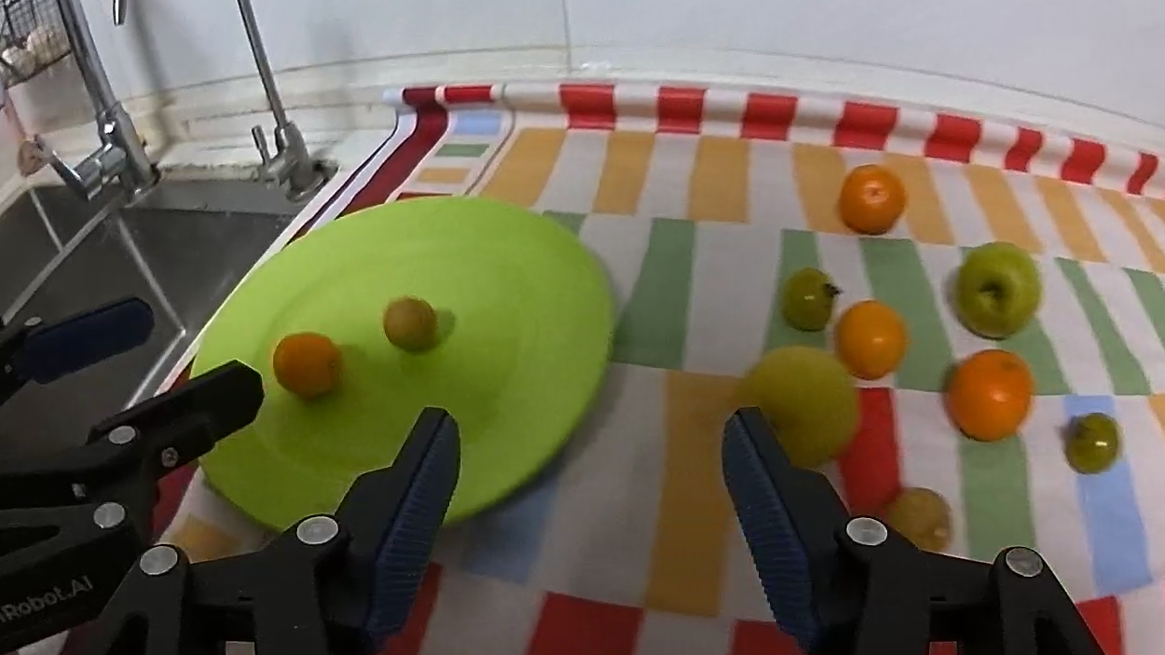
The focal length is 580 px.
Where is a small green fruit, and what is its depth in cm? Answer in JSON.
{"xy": [807, 297], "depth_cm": 25.6}
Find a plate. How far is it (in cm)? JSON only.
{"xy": [523, 301], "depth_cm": 28.3}
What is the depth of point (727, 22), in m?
0.38
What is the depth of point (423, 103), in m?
0.45
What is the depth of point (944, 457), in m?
0.20
